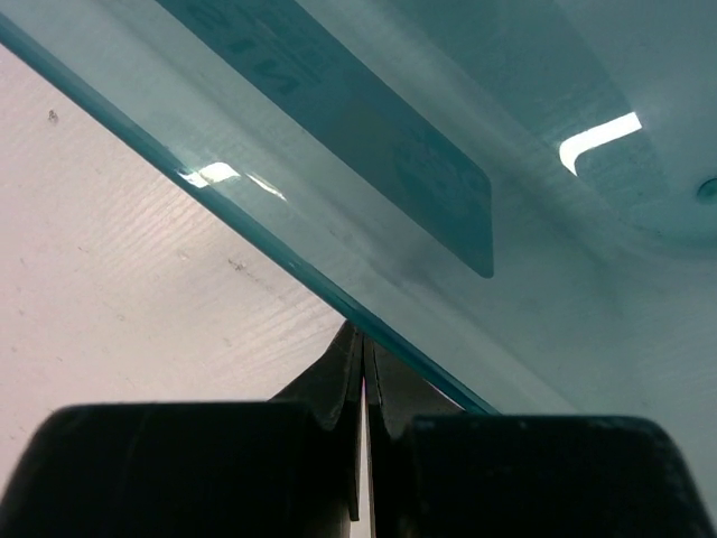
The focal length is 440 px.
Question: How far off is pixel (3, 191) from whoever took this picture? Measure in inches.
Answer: ~6.5 in

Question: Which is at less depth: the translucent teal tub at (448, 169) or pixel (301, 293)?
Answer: the translucent teal tub at (448, 169)

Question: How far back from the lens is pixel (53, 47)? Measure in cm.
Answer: ~13.8 cm

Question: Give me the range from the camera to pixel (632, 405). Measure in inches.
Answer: ~6.9 in

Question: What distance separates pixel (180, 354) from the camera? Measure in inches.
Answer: ~7.7 in

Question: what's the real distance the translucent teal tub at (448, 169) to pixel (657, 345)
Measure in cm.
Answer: ~10.2 cm

